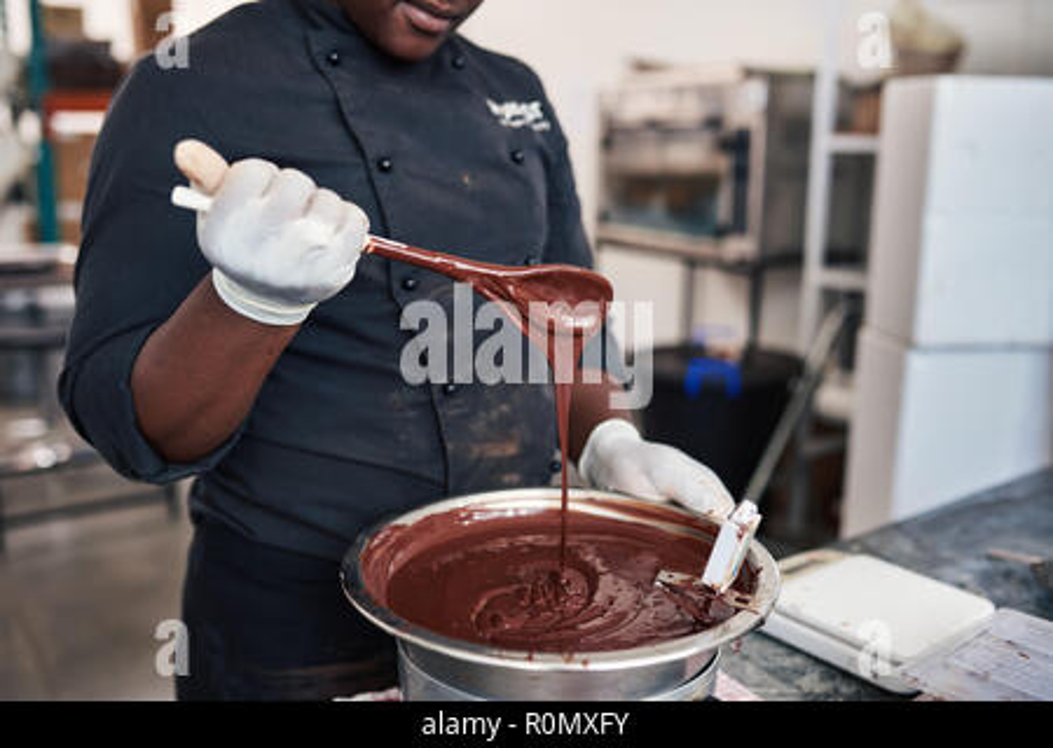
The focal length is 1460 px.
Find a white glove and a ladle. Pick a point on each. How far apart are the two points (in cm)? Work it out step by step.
White glove: at (279, 241), depth ≈ 101.5 cm
Ladle: at (494, 281), depth ≈ 116.7 cm
Offset in the image plane ≈ 14.8 cm
Depth offset = 116.7 - 101.5 = 15.2 cm
Total distance = √(offset in the image plane² + depth offset²) = √(14.8² + 15.2²) = 21.2 cm
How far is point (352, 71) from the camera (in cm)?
133.9
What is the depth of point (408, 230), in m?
1.334
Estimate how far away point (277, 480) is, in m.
1.333
